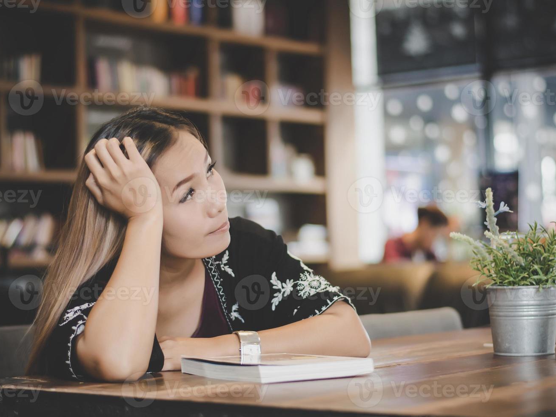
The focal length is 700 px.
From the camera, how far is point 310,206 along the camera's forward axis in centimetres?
587

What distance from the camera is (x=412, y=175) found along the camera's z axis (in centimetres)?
672

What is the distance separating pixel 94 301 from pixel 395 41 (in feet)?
17.4

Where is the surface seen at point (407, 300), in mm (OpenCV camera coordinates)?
(574, 405, 3095)

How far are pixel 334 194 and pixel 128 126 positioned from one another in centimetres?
432

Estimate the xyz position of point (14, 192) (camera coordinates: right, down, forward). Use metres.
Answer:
(-1.70, -0.11, 4.53)

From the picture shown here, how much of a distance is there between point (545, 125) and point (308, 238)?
7.21 ft

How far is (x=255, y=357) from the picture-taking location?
3.86ft

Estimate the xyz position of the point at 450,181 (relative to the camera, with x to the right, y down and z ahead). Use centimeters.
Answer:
(162, -25, 657)

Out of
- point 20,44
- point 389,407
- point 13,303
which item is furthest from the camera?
point 20,44

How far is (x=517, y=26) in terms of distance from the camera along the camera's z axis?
18.7 ft

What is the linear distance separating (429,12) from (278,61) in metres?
1.37

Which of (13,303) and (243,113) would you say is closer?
(13,303)

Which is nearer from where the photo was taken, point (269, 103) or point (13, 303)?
point (13, 303)

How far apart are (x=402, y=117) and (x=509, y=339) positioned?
561 centimetres

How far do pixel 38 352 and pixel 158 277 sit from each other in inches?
10.6

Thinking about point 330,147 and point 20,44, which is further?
point 330,147

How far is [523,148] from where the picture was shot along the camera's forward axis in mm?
5775

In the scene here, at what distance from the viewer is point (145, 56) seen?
5.22 meters

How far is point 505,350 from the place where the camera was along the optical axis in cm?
132

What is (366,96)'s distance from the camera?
20.6ft

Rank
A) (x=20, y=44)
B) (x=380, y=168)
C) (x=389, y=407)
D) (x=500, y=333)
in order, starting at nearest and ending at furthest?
(x=389, y=407) → (x=500, y=333) → (x=20, y=44) → (x=380, y=168)

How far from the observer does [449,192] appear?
6465 mm
